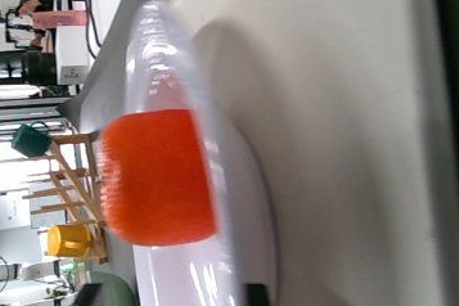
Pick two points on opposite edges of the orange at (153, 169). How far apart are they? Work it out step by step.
Actual size ≈ 6.1 cm
Edge pixels: (145, 112), (164, 246)
Size in the image = √((164 - 145)² + (246 - 112)²) = 135 px
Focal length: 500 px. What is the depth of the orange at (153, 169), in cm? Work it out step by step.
Distance = focal length × actual size / size in the image = 500 × 6.1 / 135 = 22.6 cm
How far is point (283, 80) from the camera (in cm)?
18.4
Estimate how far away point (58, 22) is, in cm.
112.7
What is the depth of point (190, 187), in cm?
21.4
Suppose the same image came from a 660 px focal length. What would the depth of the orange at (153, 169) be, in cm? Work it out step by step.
Distance = focal length × actual size / size in the image = 660 × 6.1 / 135 = 29.8 cm
